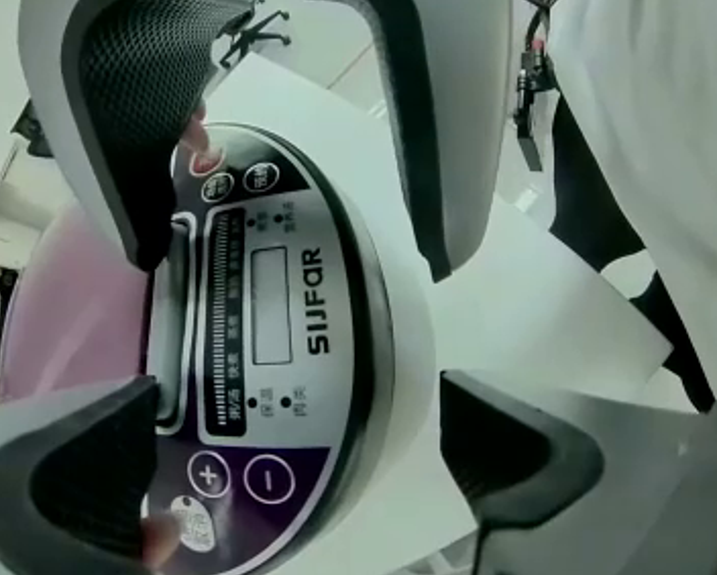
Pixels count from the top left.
camera to the smooth oval control panel at (280, 349) distance pls
Reply in plain English. Measured from the camera, the smooth oval control panel at (280, 349) is 9.6 cm away.
camera to the spot at (284, 233) distance pls
Reply in plain English. Measured from the camera, the spot at (284, 233) is 10.6 cm away.
camera to the spot at (102, 80) distance pls
Reply in plain English. Measured from the camera, the spot at (102, 80) is 6.3 cm away.
